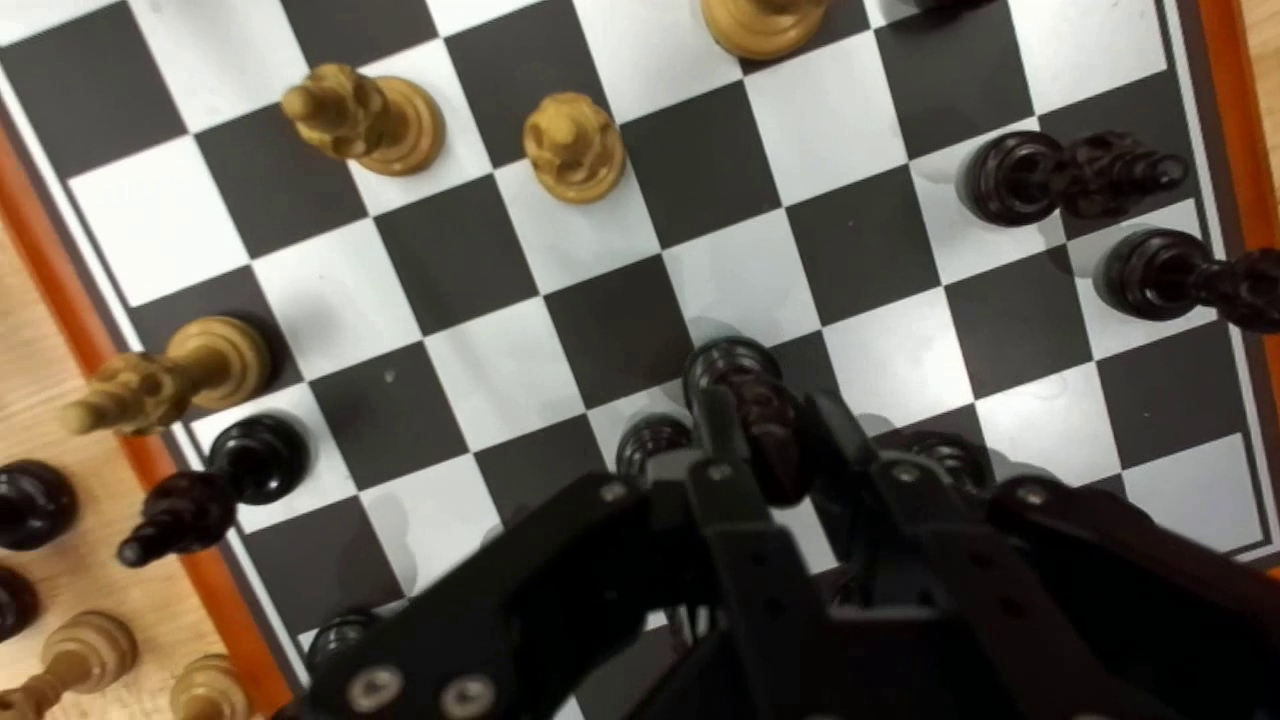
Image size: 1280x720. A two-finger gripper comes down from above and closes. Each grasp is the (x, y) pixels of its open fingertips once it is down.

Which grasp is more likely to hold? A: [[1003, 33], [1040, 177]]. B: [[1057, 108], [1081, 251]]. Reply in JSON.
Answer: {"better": "B", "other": "finger_hits_object"}

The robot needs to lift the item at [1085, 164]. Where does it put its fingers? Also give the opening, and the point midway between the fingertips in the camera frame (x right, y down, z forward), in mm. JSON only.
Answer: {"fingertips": [[1061, 98], [1095, 255]], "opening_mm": 41, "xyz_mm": [110, -46, 184]}

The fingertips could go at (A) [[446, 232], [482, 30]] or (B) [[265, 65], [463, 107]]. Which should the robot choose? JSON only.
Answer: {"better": "B", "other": "misses"}

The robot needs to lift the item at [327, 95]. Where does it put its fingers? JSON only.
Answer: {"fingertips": [[357, 220], [368, 14]]}

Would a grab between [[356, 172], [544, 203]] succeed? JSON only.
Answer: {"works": false, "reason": "finger_hits_object"}

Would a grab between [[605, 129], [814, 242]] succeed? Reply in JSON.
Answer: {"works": false, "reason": "finger_hits_object"}

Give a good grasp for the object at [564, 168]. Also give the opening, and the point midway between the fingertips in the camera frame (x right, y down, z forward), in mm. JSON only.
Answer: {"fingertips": [[506, 201], [632, 79]], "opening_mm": 43, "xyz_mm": [-18, -55, 183]}

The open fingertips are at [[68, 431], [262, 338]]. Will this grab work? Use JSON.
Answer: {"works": true}

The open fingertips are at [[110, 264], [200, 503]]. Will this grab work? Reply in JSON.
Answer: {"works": false, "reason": "blocked"}

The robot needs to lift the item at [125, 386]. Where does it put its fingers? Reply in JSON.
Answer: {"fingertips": [[52, 342], [260, 424]]}

